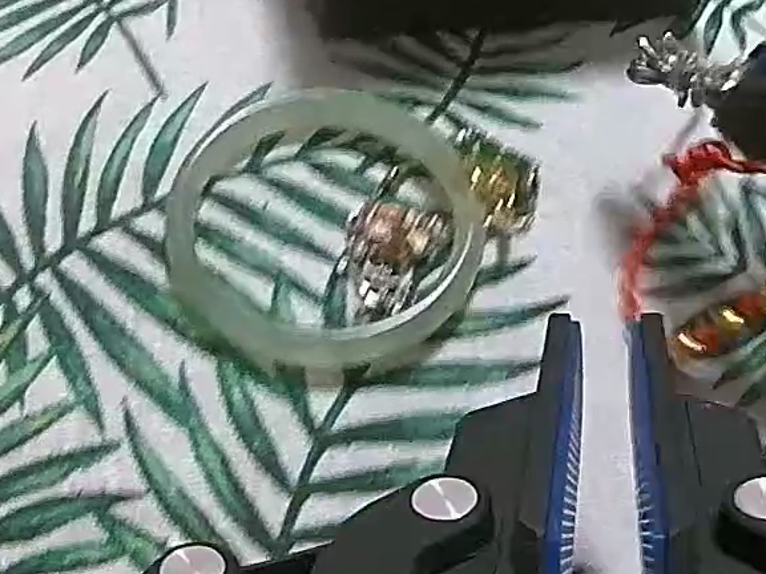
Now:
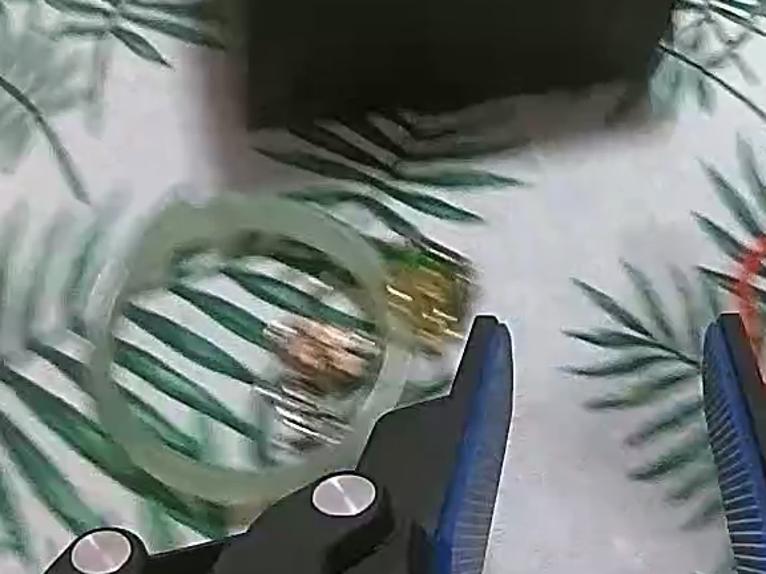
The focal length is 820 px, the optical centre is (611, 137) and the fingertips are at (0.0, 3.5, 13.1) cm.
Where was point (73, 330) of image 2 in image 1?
[154, 210]
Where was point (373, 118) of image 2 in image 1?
[440, 35]
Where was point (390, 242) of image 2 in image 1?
[461, 140]
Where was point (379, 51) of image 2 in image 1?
out of view
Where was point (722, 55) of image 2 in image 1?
[758, 2]
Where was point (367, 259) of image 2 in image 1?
[441, 153]
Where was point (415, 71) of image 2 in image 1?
out of view
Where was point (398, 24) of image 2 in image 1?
out of view
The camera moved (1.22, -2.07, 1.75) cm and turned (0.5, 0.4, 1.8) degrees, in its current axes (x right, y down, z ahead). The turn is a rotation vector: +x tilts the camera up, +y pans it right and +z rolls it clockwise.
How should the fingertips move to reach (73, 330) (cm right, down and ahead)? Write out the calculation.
In image 1: (154, 210)
Lens distortion: too large to triangulate
Estimated depth: about 14.5 cm
Right of the camera: about -11.6 cm
Down from the camera: about 4.1 cm
From the fingertips = (right, down, depth) - fingertips = (-11.6, 4.1, 14.5) - (0.0, 3.5, 13.1) = (-11.6, 0.6, 1.4) cm
Between the fingers? no
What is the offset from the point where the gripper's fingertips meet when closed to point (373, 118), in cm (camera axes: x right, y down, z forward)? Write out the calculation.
In image 1: (440, 35)
Lens distortion: small
Corrected for the turn = (440, 35) rotated by (-0.5, -0.4, -1.8) degrees = (431, 48)
Shift in y = 48 - 118 = -70 px
Pixels from centre = 48 - 137 = -89 px
Depth = (focal length * move down - pixels from centre * move ahead) / shift = (820 * (-2.07) - (-89) * 1.75) / (-70) = (-1697.4 - (-155.75)) / (-70) = -1541.65 / (-70) = 22.0 cm
Right of the camera: about -6.6 cm
Down from the camera: about -0.5 cm
From the fingertips = (right, down, depth) - fingertips = (-6.6, -0.5, 22.0) - (0.0, 3.5, 13.1) = (-6.6, -4.0, 8.9) cm
Between the fingers? no
